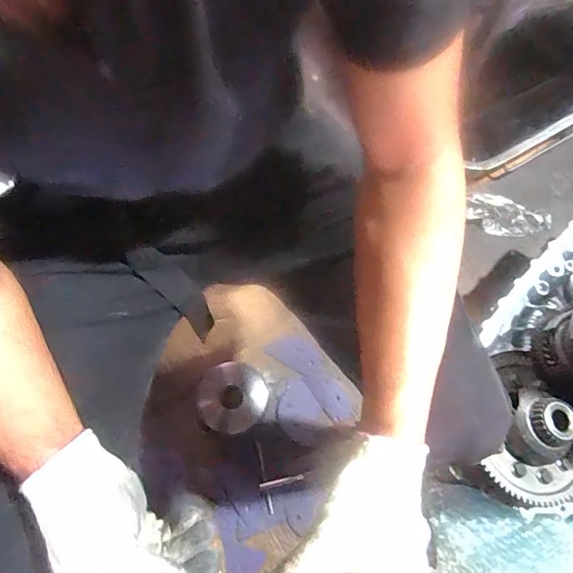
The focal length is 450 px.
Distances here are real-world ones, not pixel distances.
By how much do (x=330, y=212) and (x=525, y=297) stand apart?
1.858ft

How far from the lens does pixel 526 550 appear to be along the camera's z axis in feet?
2.501

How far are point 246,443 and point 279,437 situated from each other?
0.211ft

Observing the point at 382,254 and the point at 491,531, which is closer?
the point at 382,254

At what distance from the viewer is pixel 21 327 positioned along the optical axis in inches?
15.15

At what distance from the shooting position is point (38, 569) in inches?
30.28

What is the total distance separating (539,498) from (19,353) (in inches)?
28.33

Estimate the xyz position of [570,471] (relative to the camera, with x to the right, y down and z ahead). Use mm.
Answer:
(437, 284, 685)

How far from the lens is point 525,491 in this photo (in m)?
0.666

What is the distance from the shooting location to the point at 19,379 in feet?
1.176

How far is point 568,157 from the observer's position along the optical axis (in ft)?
4.042

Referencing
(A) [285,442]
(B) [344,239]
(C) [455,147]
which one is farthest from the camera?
(A) [285,442]

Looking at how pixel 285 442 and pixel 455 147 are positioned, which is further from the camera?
pixel 285 442

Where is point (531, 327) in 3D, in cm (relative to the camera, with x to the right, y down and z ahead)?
(44.3, 7.4, 80.4)

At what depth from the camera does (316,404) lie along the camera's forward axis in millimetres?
885

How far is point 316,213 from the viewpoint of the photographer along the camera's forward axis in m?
0.457

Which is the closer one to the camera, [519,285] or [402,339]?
[402,339]

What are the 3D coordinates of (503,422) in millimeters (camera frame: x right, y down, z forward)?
(330, 207, 681)

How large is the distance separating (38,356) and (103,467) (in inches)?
4.27

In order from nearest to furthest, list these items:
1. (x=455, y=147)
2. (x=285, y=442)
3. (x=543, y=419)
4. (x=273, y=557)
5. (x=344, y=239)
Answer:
(x=455, y=147)
(x=344, y=239)
(x=543, y=419)
(x=273, y=557)
(x=285, y=442)

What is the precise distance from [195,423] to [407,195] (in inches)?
26.73

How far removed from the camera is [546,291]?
813 millimetres

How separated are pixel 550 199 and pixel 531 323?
2.099 ft
